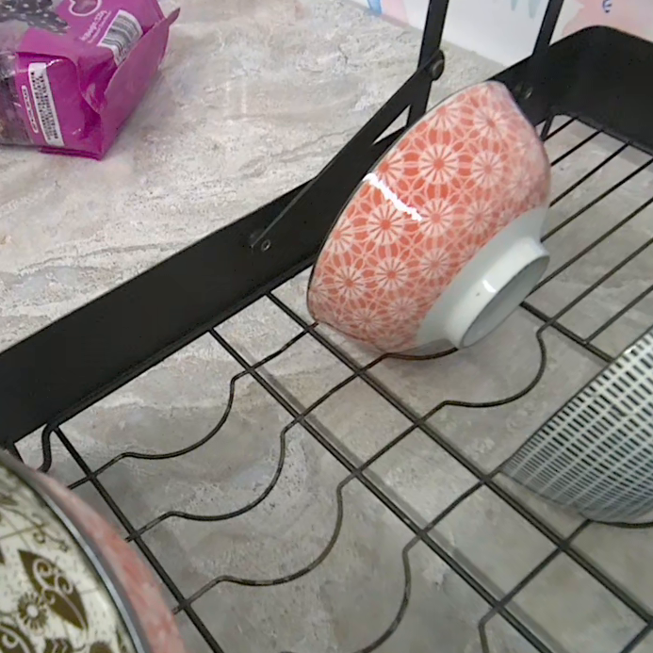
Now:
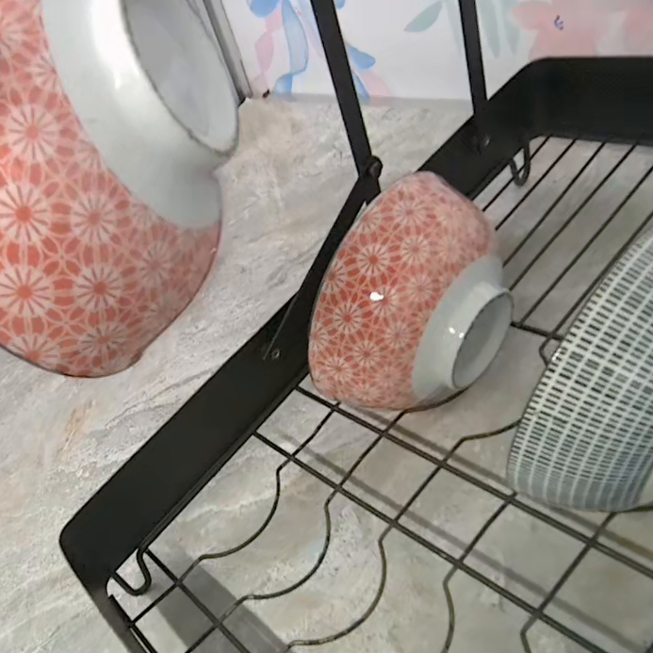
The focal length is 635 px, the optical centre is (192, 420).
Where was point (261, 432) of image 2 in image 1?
[219, 332]
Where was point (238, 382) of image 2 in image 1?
[206, 267]
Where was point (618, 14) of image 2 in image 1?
out of view
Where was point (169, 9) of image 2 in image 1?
out of view
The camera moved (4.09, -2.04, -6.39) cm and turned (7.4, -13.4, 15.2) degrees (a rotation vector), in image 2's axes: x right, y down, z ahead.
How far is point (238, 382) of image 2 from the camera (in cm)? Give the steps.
Same point in image 1: (206, 267)
Lens distortion: small, but non-square pixels can throw off triangulation
Depth by eye ≈ 35.6 cm
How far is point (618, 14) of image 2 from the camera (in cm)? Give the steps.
Same point in image 1: out of view, so can't triangulate
Depth by eye ≈ 43.4 cm
